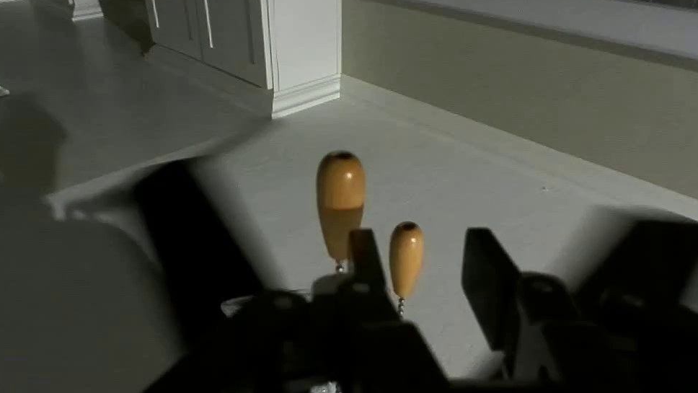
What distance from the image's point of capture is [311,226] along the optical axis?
129.3cm

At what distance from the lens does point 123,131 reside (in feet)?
5.620

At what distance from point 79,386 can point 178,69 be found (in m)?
1.656

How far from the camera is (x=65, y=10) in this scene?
116.10 inches

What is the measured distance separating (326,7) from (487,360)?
1.408m

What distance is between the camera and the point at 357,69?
6.609 ft

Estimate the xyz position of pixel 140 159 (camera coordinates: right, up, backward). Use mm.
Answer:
(-619, 111, -1554)

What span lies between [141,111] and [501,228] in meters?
1.288

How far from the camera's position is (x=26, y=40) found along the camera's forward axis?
8.211ft

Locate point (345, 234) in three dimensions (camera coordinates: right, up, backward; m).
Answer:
(-0.001, -0.013, -0.185)

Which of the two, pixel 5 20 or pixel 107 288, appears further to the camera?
pixel 5 20

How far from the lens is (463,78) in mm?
1687

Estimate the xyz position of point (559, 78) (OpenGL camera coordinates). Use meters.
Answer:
(0.568, 0.319, -1.470)

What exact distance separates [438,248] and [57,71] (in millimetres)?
1809

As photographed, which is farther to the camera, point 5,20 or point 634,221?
point 5,20

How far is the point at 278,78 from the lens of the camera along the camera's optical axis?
6.210ft

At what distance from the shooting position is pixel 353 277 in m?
0.132

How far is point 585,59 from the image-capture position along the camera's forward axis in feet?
4.609

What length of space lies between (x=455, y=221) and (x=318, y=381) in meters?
1.244

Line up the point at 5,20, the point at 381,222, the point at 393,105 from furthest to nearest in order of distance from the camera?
the point at 5,20
the point at 393,105
the point at 381,222

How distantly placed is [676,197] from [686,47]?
36.9 centimetres

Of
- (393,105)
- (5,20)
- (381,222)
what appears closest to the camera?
(381,222)
